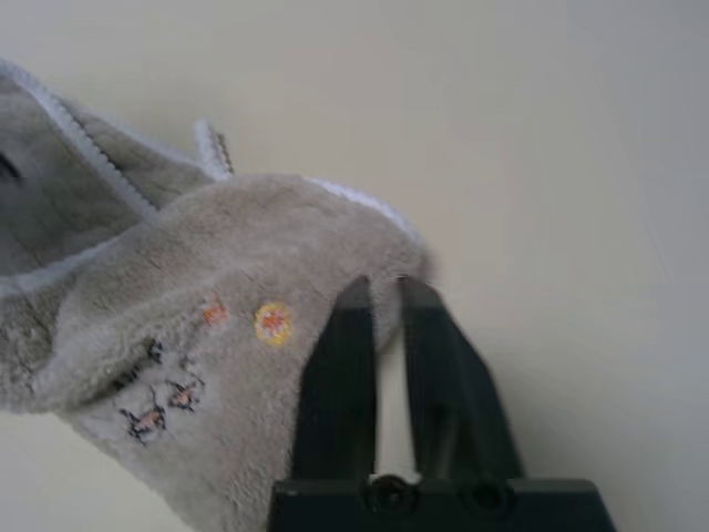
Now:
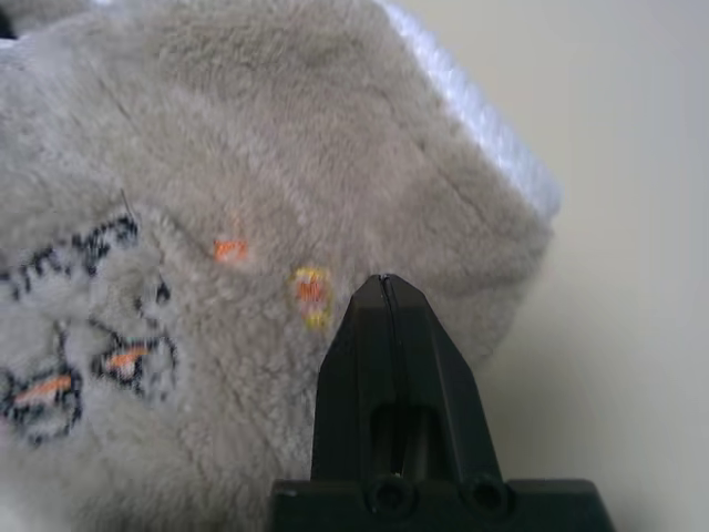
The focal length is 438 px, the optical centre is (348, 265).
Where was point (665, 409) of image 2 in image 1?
[525, 399]
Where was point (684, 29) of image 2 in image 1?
[484, 168]
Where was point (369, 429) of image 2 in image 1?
on the gripper
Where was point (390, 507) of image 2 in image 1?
on the gripper
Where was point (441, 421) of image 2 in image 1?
on the gripper
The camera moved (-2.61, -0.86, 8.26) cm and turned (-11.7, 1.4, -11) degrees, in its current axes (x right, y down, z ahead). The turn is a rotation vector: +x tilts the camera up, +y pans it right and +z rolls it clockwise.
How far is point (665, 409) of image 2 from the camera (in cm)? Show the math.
Match in image 1: (525, 399)
Lens distortion: small
Without the rotation = (525, 399) rotated by (11.7, -1.4, 11) degrees = (486, 334)
Parallax in x = 486 - 665 = -179 px
Pixels from centre = 486 - 348 = 138 px
Depth = (focal length × move right - pixels from centre × move ahead) / parallax = (438 × (-2.61) - 138 × 8.26) / (-179) = (-1143.18 - 1139.88) / (-179) = -2283.06 / (-179) = 12.8 cm
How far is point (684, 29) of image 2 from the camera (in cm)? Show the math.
Match in image 1: (484, 168)
Lens distortion: small
Without the rotation = (484, 168) rotated by (11.7, -1.4, 11) degrees = (506, 99)
Parallax in x = 506 - 684 = -178 px
Pixels from centre = 506 - 348 = 158 px
Depth = (focal length × move right - pixels from centre × move ahead) / parallax = (438 × (-2.61) - 158 × 8.26) / (-178) = (-1143.18 - 1305.08) / (-178) = -2448.26 / (-178) = 13.8 cm
